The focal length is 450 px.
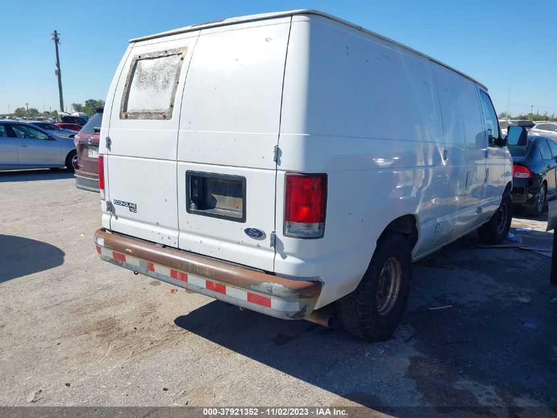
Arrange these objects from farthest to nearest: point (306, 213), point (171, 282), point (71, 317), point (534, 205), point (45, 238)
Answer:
point (534, 205), point (45, 238), point (71, 317), point (171, 282), point (306, 213)

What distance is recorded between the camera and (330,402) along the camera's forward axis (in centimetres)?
299

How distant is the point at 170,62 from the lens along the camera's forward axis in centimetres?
356

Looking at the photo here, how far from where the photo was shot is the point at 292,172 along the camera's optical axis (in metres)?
2.81

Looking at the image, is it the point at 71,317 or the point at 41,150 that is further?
the point at 41,150

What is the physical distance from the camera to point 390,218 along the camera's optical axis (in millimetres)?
3512

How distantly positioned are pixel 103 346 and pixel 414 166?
116 inches

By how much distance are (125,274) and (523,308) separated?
4365 mm

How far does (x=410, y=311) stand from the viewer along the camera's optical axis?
4.47 meters

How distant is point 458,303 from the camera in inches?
186

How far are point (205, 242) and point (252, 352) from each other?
1011 mm

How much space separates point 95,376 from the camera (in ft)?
10.5

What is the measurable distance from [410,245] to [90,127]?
243 inches

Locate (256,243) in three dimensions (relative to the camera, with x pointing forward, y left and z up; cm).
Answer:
(304, 15, -24)

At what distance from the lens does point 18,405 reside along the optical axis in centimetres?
289

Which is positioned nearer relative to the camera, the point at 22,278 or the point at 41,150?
the point at 22,278

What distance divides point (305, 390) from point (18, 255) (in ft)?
14.5

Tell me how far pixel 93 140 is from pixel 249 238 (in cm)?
563

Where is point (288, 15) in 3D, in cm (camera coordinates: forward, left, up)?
(293, -6, 126)

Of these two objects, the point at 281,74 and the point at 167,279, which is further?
the point at 167,279

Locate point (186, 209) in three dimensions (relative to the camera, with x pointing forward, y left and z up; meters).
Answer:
(3.38, 0.69, 0.00)

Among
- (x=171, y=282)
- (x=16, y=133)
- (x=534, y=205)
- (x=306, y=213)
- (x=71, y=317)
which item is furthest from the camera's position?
(x=16, y=133)

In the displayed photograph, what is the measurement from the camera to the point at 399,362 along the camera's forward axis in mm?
3504
